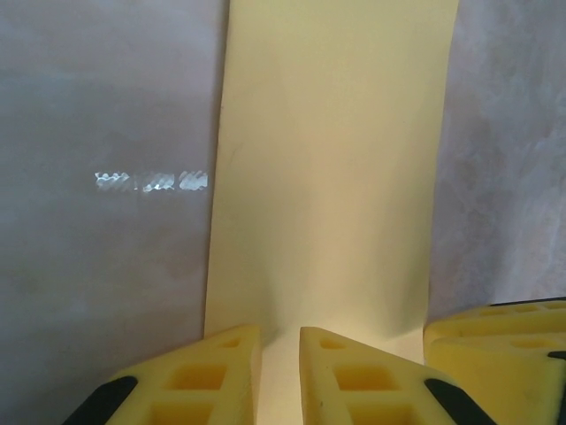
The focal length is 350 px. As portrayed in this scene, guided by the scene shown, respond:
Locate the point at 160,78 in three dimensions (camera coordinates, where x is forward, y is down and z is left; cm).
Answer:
(7.2, -2.8, 2.4)

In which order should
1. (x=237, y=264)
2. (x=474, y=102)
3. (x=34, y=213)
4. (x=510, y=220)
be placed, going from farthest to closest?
1. (x=510, y=220)
2. (x=474, y=102)
3. (x=237, y=264)
4. (x=34, y=213)

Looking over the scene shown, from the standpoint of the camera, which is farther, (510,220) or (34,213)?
(510,220)

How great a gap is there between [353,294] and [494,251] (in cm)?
11.2

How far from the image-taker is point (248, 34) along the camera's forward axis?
81mm

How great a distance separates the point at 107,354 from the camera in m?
0.07

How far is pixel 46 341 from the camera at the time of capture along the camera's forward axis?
66mm

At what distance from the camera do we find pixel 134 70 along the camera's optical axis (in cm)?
6.9

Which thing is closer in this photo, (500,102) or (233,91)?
(233,91)

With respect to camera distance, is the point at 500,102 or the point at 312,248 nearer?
the point at 312,248

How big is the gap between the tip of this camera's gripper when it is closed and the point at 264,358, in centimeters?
0.9

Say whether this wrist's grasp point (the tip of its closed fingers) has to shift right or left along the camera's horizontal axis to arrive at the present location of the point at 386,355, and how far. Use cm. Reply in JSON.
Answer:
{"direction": "right", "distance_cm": 2.2}

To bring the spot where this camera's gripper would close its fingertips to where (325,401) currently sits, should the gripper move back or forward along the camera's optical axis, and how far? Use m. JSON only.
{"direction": "back", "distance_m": 0.036}

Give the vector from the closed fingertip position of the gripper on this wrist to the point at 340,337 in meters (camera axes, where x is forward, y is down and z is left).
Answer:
(-0.011, -0.005, -0.014)

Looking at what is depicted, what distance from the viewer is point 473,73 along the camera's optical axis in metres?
0.14

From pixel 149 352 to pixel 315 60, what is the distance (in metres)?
0.08

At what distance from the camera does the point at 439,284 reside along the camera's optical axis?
0.501 feet

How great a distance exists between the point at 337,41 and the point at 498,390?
0.10 meters

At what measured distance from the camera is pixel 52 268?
0.214 ft

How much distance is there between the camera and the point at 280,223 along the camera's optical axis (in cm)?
9.5

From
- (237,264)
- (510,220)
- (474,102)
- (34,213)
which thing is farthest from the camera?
(510,220)

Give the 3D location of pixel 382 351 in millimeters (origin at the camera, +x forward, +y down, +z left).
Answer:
(75, 29, -23)

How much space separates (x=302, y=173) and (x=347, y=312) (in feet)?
0.17

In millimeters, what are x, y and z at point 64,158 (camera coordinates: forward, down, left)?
(64, -10, 39)

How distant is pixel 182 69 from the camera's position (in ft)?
0.24

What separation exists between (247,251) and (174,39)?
0.168 ft

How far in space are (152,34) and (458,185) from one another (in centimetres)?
13.4
